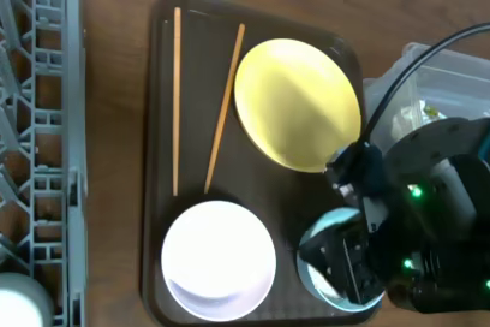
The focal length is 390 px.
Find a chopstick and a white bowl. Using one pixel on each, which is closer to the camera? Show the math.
Chopstick: at (240, 31), depth ≈ 50.9 cm
White bowl: at (219, 256), depth ≈ 43.1 cm
Depths: 43.1 < 50.9
Closer: white bowl
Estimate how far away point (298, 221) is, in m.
0.488
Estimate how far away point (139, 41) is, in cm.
45.7
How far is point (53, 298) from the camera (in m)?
0.363
